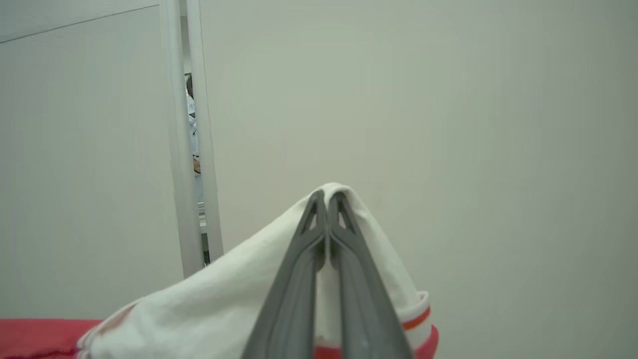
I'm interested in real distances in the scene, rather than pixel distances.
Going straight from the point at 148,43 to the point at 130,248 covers 17 inches.
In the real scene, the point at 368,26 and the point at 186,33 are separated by 15 inches, point to point.
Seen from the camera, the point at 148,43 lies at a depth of 20 inches.
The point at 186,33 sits 21 inches from the camera.
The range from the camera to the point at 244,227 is 19 inches.
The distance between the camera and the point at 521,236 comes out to 18 inches.
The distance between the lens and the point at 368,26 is 20 inches.
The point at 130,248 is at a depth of 20 inches.
